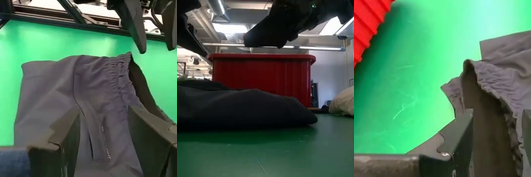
The gathered elastic waistband located at (491, 80) appears at a camera distance of 8 inches.
When the point at (384, 40) and the point at (512, 46) are compared by distance to the camera, the closer is the point at (512, 46).
The point at (358, 138) is at a depth of 12 inches.
From the viewpoint of this photo, the point at (393, 147) is 11 inches away.
The picture puts the point at (460, 98) at a depth of 9 inches.
Along the camera's viewing axis, the point at (508, 143) is 7 inches out.
